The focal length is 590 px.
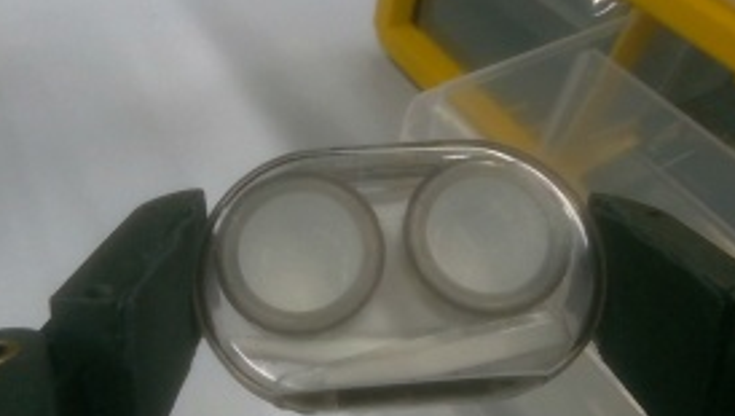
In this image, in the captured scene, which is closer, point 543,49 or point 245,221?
point 245,221

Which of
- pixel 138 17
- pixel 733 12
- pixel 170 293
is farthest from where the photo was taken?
pixel 138 17

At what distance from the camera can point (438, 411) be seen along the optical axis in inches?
8.56

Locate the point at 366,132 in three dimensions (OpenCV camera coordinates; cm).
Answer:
(-0.1, -3.9, 30.2)

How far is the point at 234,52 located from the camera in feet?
1.08

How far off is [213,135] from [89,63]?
8.8 centimetres

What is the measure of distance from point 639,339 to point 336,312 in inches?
1.70

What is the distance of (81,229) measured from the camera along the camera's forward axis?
9.55 inches

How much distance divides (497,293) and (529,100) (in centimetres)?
14.6

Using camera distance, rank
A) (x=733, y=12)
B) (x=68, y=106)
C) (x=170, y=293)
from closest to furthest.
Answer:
(x=170, y=293)
(x=733, y=12)
(x=68, y=106)

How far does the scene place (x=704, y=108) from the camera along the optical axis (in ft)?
0.68

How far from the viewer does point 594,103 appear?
0.705ft

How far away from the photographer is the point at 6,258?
0.23 meters

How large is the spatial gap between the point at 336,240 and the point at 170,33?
298mm

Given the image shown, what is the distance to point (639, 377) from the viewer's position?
8.4 cm

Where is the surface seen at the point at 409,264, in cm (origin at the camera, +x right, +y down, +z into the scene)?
(0.5, 0.7, 7.7)

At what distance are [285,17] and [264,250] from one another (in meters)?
0.31

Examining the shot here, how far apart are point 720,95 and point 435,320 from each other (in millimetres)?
175

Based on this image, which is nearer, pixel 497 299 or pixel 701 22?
pixel 497 299

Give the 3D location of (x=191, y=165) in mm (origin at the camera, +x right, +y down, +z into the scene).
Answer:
(-84, -20, 273)

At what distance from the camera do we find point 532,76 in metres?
0.20

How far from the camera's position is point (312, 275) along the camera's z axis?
0.245 ft

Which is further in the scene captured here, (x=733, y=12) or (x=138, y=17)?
(x=138, y=17)
